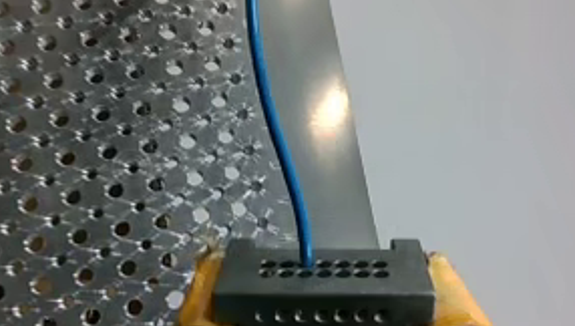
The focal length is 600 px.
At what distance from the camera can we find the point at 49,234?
0.299 meters

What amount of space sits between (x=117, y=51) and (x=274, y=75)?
83mm

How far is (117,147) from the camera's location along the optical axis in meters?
0.313

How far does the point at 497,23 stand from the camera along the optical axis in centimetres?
111.4

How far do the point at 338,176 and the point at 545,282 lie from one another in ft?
2.796

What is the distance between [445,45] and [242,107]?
0.834m

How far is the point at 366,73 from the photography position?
1.045m

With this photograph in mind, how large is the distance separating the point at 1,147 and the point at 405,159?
800 millimetres

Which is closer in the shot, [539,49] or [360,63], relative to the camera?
[360,63]

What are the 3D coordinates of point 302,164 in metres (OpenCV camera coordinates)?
(0.008, 0.001, 0.329)

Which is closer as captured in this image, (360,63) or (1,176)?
(1,176)

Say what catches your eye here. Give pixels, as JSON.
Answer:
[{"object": "black connector", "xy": [324, 290]}, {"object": "blue cable", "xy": [274, 117]}]

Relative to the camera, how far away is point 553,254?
1053 mm

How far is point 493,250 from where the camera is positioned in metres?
1.032

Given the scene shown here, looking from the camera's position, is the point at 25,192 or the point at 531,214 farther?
the point at 531,214

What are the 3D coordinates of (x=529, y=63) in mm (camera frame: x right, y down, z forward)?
(447, -183, 1111)

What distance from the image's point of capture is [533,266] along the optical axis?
1.042m

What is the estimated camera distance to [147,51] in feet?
1.076
